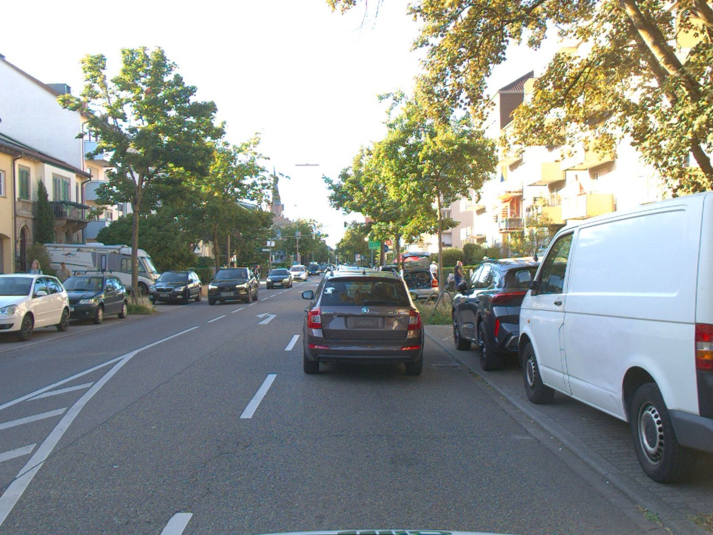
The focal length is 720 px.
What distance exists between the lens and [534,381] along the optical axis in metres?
8.11

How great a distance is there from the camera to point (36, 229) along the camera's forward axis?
143 feet

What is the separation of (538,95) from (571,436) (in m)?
10.1

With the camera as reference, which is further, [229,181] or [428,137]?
[229,181]

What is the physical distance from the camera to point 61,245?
42.5 meters

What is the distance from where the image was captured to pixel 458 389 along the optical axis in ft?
30.3

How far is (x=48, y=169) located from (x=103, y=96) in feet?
71.6

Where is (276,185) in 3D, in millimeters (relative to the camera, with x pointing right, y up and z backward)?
(-4715, 4570, -42059)

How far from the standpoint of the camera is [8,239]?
4011 cm

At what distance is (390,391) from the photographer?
29.7 ft

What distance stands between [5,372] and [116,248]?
32202 mm

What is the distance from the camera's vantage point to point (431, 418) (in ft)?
24.4

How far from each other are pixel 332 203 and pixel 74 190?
58.0 ft

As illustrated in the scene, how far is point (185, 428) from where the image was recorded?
687 cm

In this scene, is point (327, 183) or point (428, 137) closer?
point (428, 137)

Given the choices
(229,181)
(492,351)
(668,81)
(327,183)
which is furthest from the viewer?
(327,183)

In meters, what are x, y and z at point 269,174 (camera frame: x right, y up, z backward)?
(-5.13, 5.21, -42.55)

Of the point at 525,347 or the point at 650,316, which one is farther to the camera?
the point at 525,347

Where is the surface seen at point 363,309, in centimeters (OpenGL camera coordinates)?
(9, -52, -942)

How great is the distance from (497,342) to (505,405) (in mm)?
2000

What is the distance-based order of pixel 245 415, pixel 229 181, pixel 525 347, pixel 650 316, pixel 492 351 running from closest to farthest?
pixel 650 316 → pixel 245 415 → pixel 525 347 → pixel 492 351 → pixel 229 181

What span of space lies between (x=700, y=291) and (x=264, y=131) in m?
39.5

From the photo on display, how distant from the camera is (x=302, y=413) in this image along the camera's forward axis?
7.59 meters
